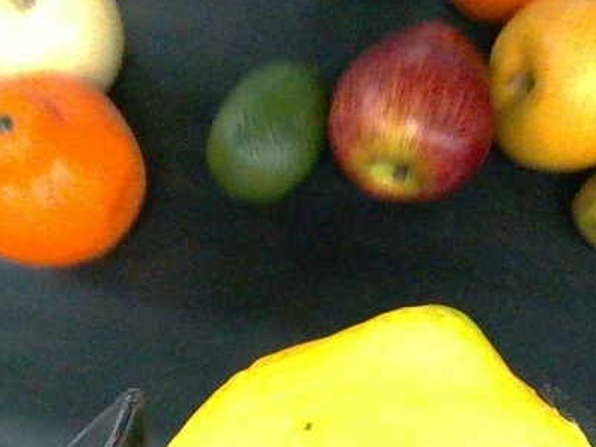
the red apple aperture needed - 79 millimeters.
